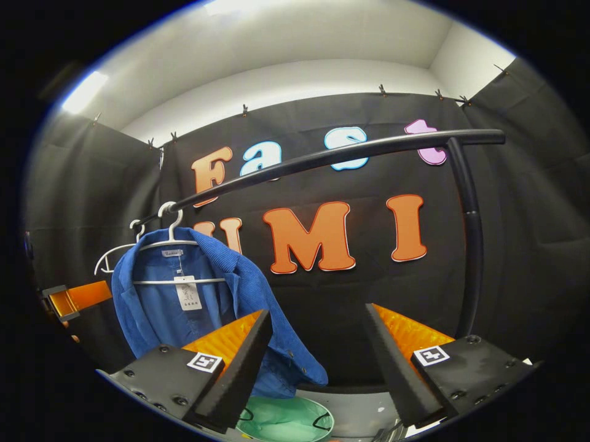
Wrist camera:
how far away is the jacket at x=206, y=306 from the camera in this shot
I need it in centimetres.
The image puts the jacket at x=206, y=306 at a depth of 38.6 centimetres.
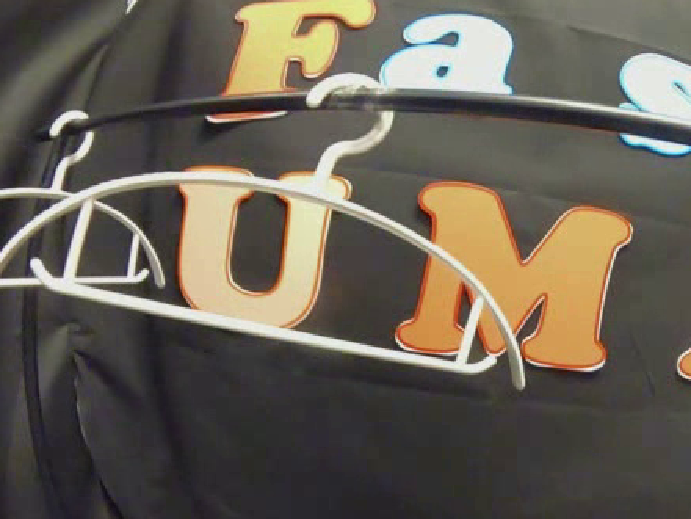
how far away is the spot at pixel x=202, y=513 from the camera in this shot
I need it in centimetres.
The image puts the spot at pixel x=202, y=513 at a depth of 88.1 centimetres.
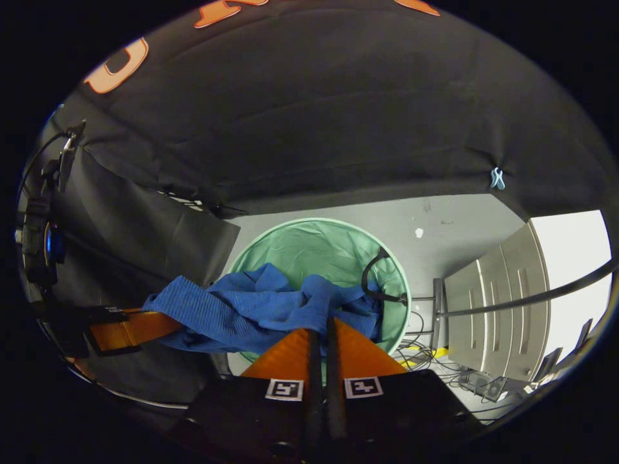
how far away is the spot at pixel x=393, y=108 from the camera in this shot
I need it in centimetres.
The image puts the spot at pixel x=393, y=108 at a depth of 50.7 centimetres.
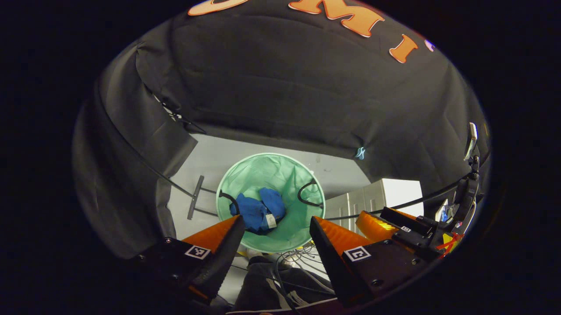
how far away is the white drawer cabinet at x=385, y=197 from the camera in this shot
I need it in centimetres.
The image puts the white drawer cabinet at x=385, y=197 at a depth of 41.8 centimetres.
